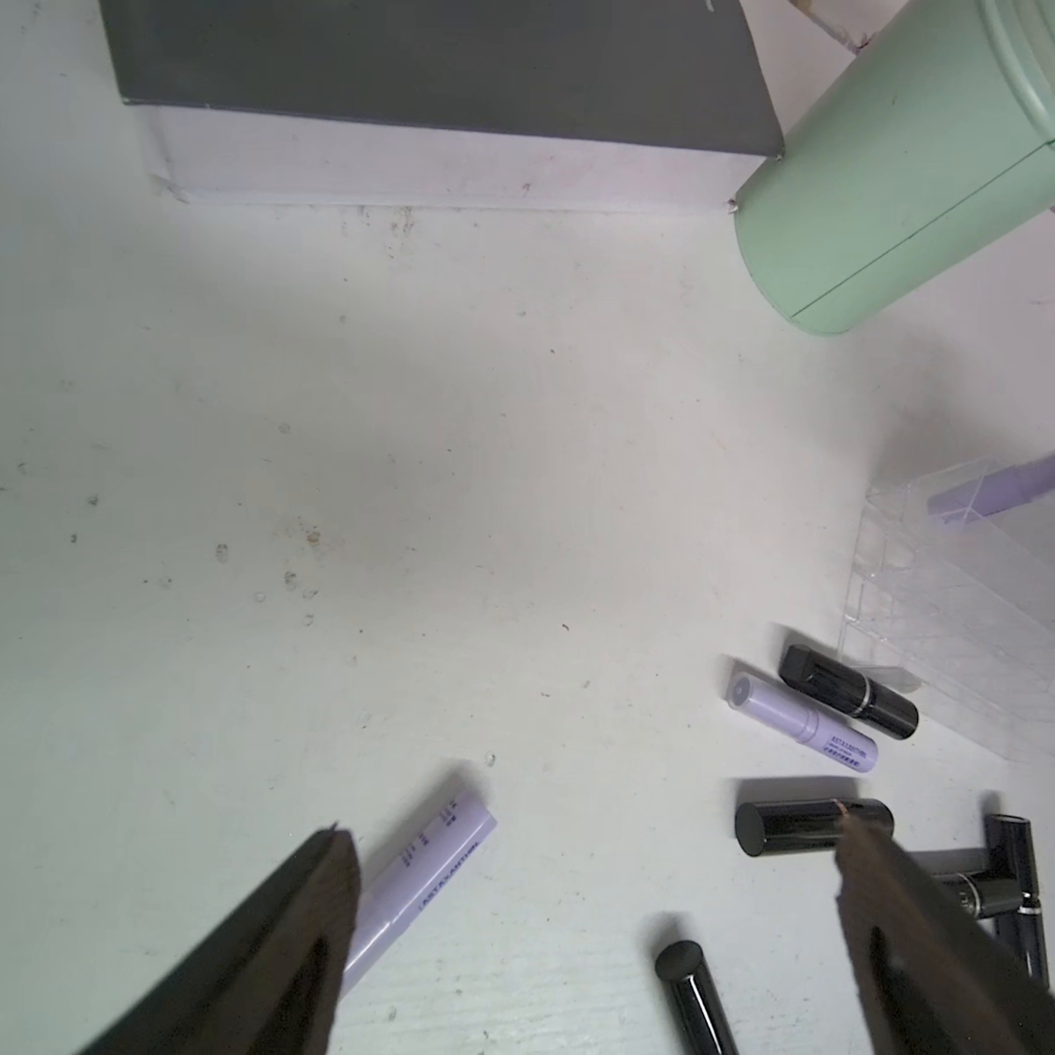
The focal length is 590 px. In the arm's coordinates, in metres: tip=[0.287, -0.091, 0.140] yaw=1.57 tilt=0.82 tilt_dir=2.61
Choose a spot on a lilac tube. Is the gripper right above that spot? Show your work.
Lilac tube: pixel (425, 868)
Going straight down, the gripper lands at: (422, 746)
Gap right in the picture ≈ 0.000 m
Gap up in the picture ≈ -0.033 m
Picture right, in the arm's axes = (cos(yaw), sin(yaw)) = (cos(1.57), sin(1.57)) = (0.001, 1.000)
Picture up, in the arm's axes = (-sin(yaw), cos(yaw)) = (-1.000, 0.001)
Move = gap right × picture right + gap up × picture up = 0.000 × (0.001, 1.000) + (-0.033) × (-1.000, 0.001) = (0.033, 0.000) m
Target = tip + move = (0.287, -0.091) + (0.033, 0.000) = (0.320, -0.091) m
Length of the move = √(0.033² + 0.000²) = 0.033 m
Lined up (within 0.02 m)? 0.033 ≥ 0.02, so no
